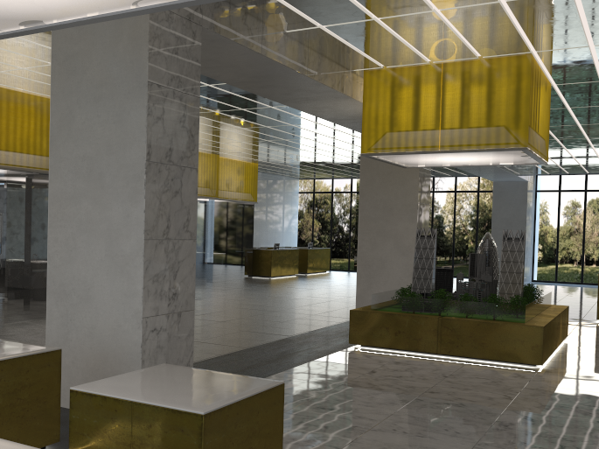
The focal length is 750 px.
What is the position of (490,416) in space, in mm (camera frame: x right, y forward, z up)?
(2555, 11388, -2689)

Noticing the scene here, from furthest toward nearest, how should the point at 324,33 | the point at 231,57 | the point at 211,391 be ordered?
the point at 324,33 → the point at 231,57 → the point at 211,391

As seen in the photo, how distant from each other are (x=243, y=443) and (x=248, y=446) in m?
0.12

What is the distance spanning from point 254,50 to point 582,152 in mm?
24385

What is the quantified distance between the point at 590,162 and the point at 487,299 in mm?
23224

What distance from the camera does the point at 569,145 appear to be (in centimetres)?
3116

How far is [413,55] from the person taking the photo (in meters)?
15.3

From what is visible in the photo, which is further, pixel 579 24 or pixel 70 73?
pixel 579 24

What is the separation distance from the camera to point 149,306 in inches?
373

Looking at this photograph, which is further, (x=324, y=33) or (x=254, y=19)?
(x=324, y=33)

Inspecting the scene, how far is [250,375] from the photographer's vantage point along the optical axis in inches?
516

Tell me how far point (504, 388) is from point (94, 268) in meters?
7.46

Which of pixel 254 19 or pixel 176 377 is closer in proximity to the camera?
pixel 176 377

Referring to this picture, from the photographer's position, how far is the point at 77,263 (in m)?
9.71

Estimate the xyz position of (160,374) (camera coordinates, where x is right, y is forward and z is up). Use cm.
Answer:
(-127, 684, -139)

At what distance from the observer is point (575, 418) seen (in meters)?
11.7

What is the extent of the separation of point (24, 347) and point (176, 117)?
383 centimetres

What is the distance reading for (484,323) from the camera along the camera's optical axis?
1601 cm

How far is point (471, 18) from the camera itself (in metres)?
12.9

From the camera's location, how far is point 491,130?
15.7 meters

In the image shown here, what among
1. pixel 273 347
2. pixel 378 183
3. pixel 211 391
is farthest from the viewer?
pixel 378 183

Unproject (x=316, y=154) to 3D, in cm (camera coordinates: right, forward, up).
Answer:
(63, 3439, 308)

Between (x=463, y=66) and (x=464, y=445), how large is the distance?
28.0 feet
